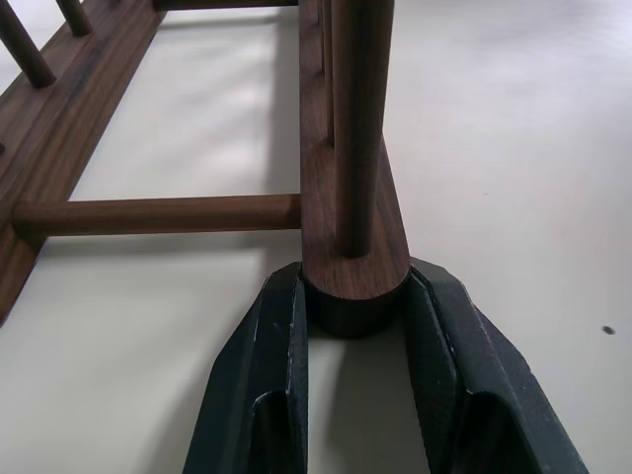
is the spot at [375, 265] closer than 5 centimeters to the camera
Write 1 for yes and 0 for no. 0
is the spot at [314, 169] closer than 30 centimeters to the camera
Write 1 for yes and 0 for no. 1
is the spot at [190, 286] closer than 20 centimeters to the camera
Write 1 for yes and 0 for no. 1
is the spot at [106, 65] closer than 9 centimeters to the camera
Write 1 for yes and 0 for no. 0
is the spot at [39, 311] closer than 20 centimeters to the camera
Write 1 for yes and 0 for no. 1
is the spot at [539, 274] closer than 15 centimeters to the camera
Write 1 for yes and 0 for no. 1
